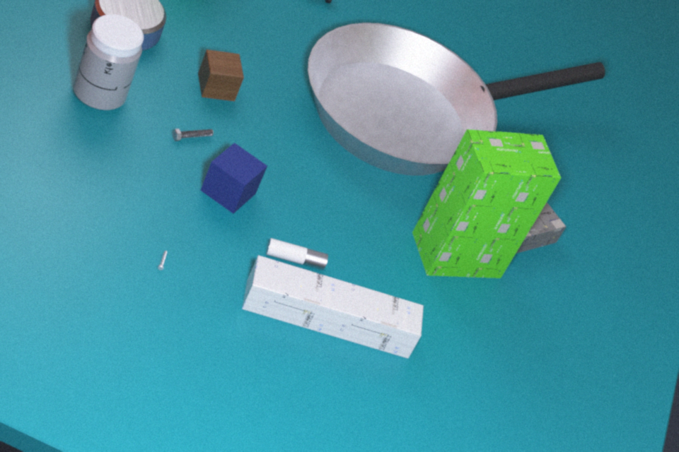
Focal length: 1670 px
i need the depth for the point at <167, 246>
A. 1.8 metres B. 1.0 metres
-> A. 1.8 metres
I need to know if the box @ <333, 306> is closer than 1 metre to the camera.
A. No B. Yes
-> A. No
camera to the bolt @ <191, 133> distance pls
A. 1.9 metres B. 1.2 metres
-> A. 1.9 metres
Estimate the camera's range to the cube @ <233, 178>.
A. 1.0 metres B. 1.8 metres
-> B. 1.8 metres
The battery @ <296, 253> is how far from the camera?
A. 0.9 metres B. 1.8 metres
-> B. 1.8 metres
I want to know how far the point at <192, 131> is from the camera.
A. 1.1 metres B. 0.3 metres C. 0.6 metres D. 1.9 metres
-> D. 1.9 metres
Does the gap between the lens and the point at <345, 324> exceed 4.1 metres?
A. Yes B. No
-> B. No
How much distance separates the camera from the point at <519, 44>?
A. 2.2 metres B. 8.7 metres C. 4.4 metres
-> A. 2.2 metres
